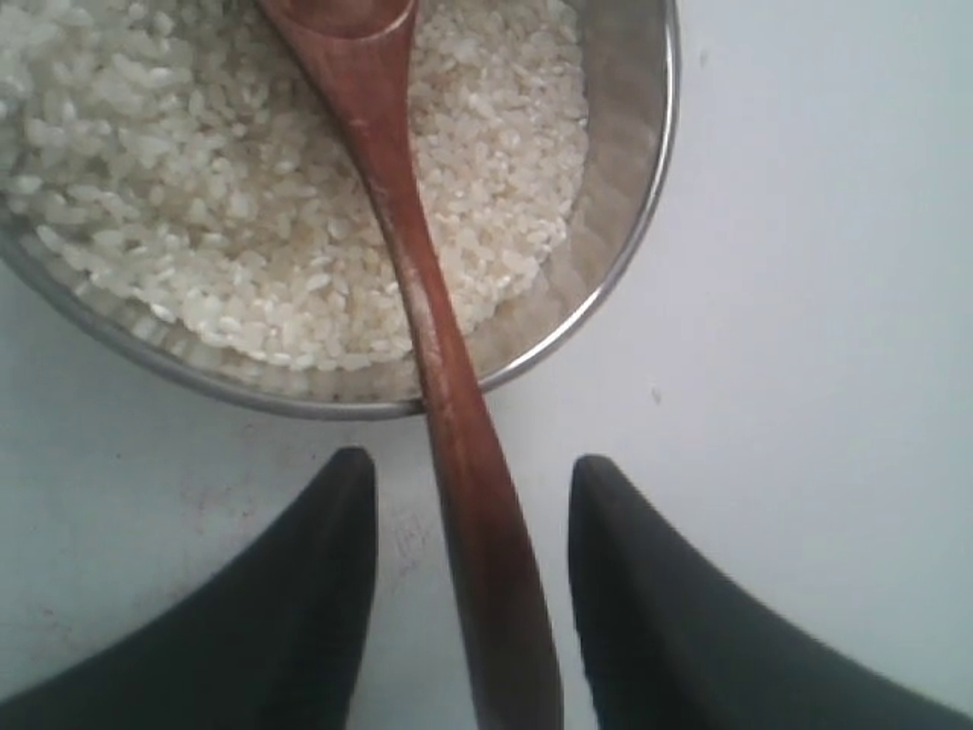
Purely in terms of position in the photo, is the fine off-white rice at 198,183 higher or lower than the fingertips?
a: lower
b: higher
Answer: b
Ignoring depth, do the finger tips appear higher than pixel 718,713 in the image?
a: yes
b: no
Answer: a
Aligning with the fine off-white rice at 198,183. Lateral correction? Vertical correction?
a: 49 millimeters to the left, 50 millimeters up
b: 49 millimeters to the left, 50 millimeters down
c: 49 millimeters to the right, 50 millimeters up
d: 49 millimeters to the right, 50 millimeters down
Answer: a
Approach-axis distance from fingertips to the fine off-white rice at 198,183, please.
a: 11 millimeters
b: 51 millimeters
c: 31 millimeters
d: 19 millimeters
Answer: c
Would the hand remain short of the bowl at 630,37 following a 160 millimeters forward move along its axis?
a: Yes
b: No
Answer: b
